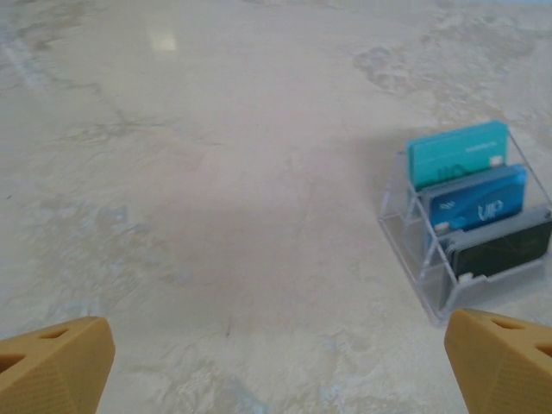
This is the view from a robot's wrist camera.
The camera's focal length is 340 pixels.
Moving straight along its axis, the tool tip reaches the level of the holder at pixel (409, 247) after 15.2 centimeters.
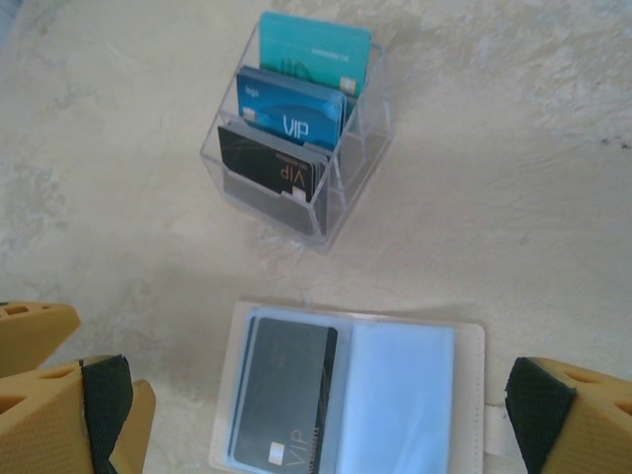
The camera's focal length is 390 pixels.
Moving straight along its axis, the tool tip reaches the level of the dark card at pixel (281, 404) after 9.3 centimeters.
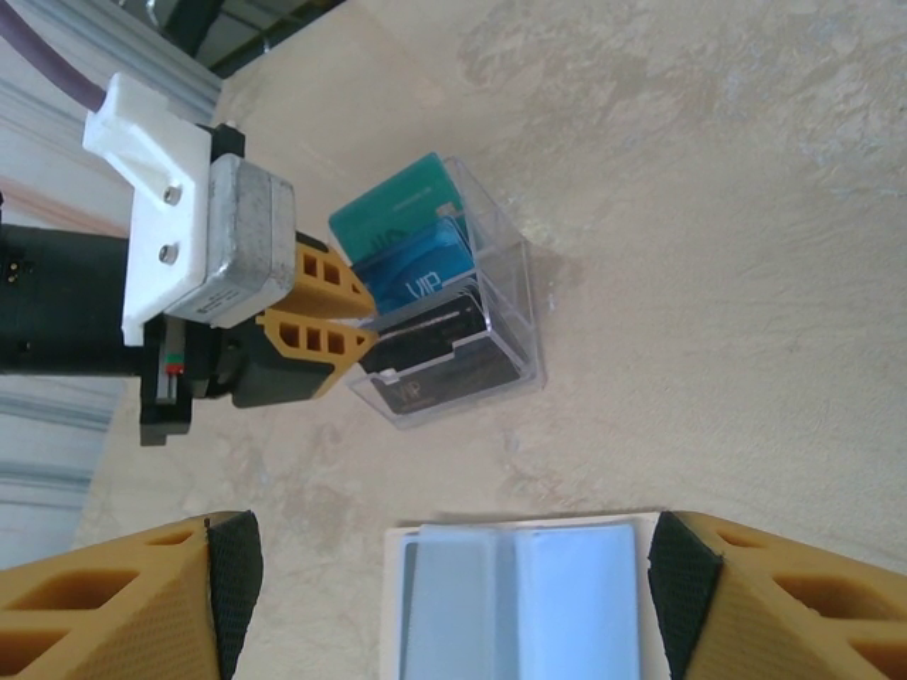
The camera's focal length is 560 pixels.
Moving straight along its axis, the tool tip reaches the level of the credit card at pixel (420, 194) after 23.9 centimeters.
